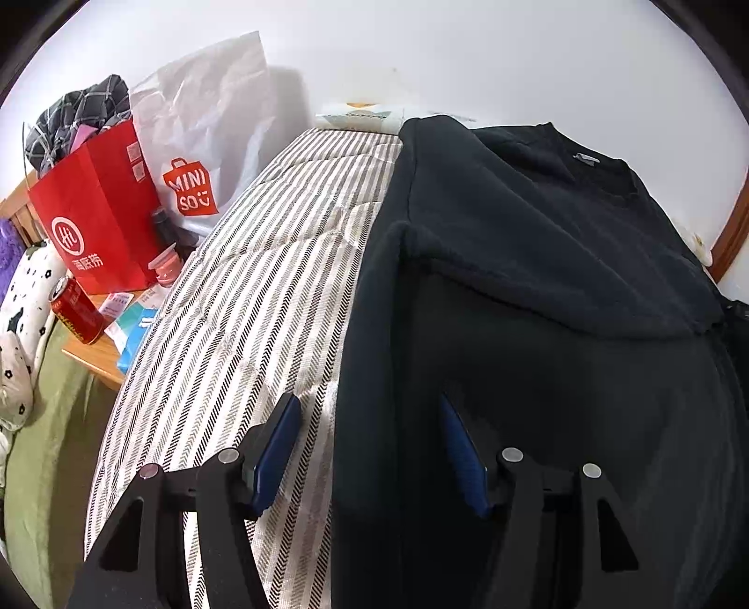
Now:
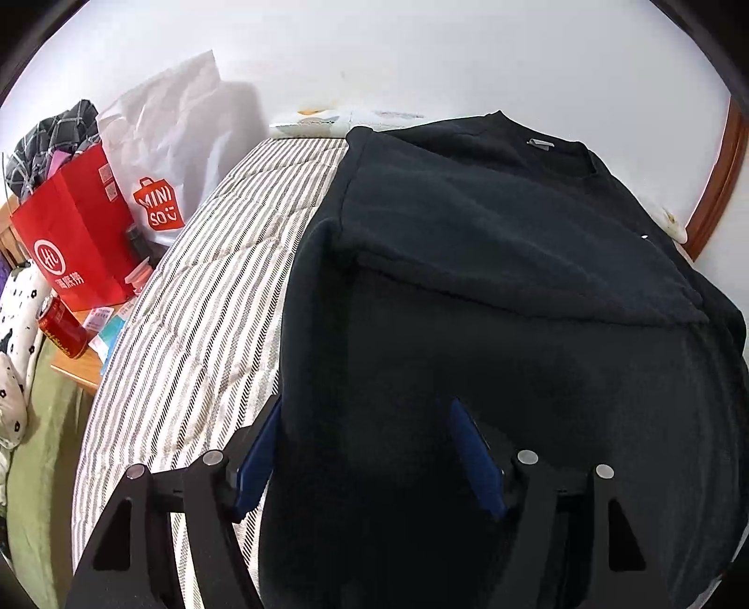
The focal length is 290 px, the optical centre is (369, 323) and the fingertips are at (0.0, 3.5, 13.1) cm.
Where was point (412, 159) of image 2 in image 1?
[474, 163]
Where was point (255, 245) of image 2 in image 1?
[315, 236]
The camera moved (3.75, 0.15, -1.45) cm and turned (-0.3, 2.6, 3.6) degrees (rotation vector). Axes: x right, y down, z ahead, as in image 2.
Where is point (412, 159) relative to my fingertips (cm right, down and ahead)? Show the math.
In image 1: (474, 163)
Lens distortion: too large to triangulate
Depth by eye ≈ 25.8 cm
Right of the camera ≈ 4.4 cm
Down from the camera ≈ -16.7 cm
Offset = (right, down, depth) - fingertips = (4.4, -16.7, 25.8) - (0.0, 3.5, 13.1) = (4.4, -20.2, 12.7) cm
Is that point where the fingertips would close? no
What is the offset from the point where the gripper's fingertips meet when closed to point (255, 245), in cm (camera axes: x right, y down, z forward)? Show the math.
In image 1: (315, 236)
Lens distortion: too large to triangulate
Depth by eye ≈ 20.5 cm
Right of the camera ≈ -8.8 cm
Down from the camera ≈ -6.1 cm
Offset = (right, down, depth) - fingertips = (-8.8, -6.1, 20.5) - (0.0, 3.5, 13.1) = (-8.8, -9.6, 7.4) cm
Is that point where the fingertips would close? no
